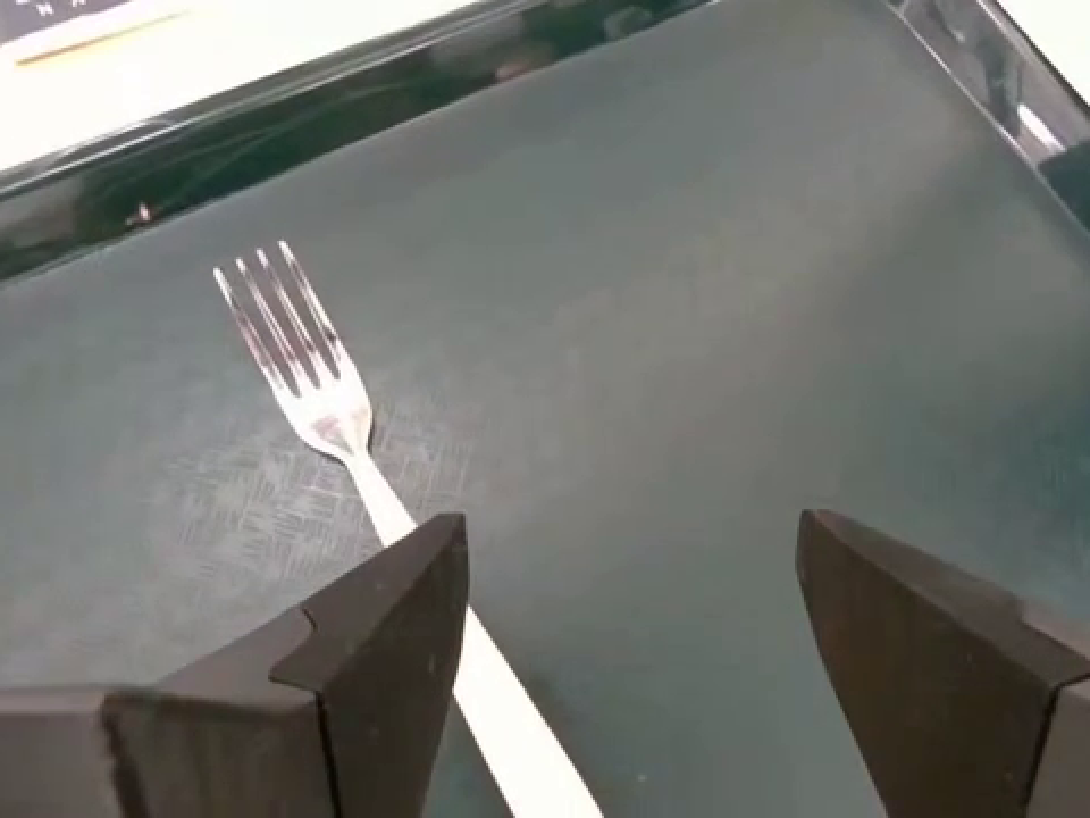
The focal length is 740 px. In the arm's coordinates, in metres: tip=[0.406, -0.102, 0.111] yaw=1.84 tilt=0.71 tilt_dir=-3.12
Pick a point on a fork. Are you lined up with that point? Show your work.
Fork: pixel (319, 389)
Spot straight below the gripper: (520, 607)
Gap right in the picture ≈ -0.063 m
Gap up in the picture ≈ 0.064 m
Picture right, in the arm's axes = (cos(yaw), sin(yaw)) = (cos(1.84), sin(1.84)) = (-0.266, 0.964)
Picture up, in the arm's axes = (-sin(yaw), cos(yaw)) = (-0.964, -0.266)
Move = gap right × picture right + gap up × picture up = -0.063 × (-0.266, 0.964) + 0.064 × (-0.964, -0.266) = (-0.045, -0.078) m
New position = tip + move = (0.406, -0.102) + (-0.045, -0.078) = (0.361, -0.180) m
Length of the move = √((-0.045)² + (-0.078)²) = 0.090 m
Lined up (within 0.02 m)? 0.090 ≥ 0.02, so no
